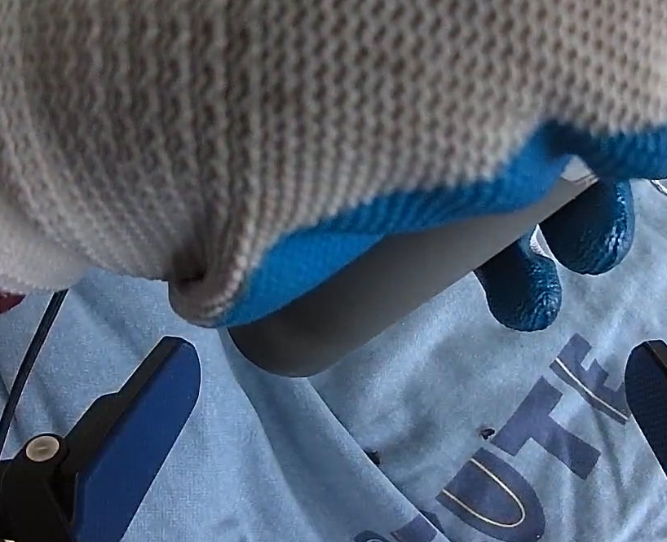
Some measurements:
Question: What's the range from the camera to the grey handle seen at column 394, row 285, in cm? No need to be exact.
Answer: 8 centimeters, roughly.

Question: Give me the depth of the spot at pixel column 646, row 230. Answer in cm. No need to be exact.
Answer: Maybe 27 centimeters.

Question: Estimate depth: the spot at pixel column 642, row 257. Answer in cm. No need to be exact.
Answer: Around 26 centimeters.

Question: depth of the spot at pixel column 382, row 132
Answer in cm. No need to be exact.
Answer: I'd say 3 centimeters.

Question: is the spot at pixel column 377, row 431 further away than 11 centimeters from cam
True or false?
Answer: true

